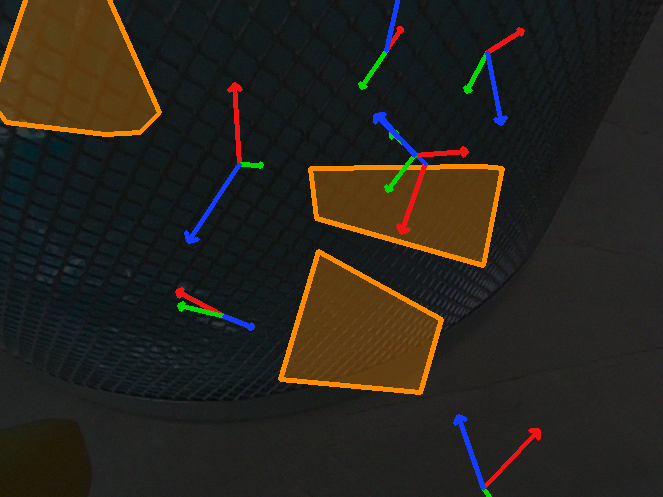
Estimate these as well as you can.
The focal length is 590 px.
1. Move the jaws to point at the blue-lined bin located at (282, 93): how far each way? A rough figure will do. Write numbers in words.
Thirteen millimetres to the left, fifty-four millimetres up.
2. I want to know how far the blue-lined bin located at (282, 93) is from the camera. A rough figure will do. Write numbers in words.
Seventy-seven millimetres.
